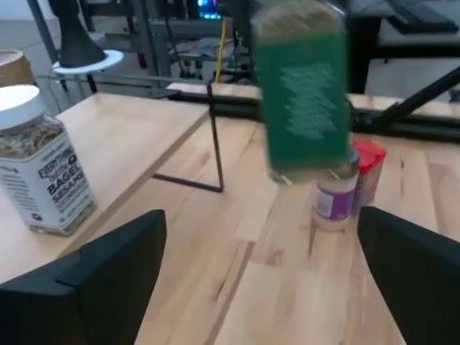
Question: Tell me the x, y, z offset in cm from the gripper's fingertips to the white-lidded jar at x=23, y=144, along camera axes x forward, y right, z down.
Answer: (9.4, -14.7, -3.6)

